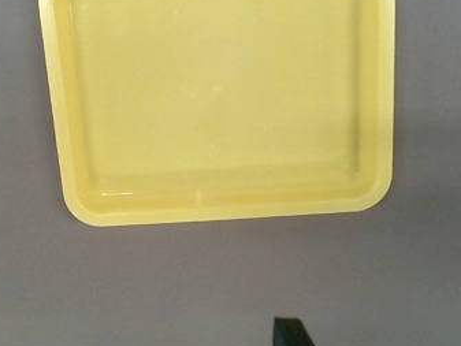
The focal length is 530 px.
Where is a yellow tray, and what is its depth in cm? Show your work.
Location: (223, 78)
Edges: (51, 98), (393, 71)
Apparent size = √((393 - 51)² + (98 - 71)²) = 343 px
Real size ≈ 33.5 cm
Depth = focal length × real size / apparent size = 530 × 33.5 / 343 = 51.8 cm
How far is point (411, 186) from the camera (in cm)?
55.5
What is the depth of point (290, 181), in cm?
56.2
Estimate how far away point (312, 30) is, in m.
0.525
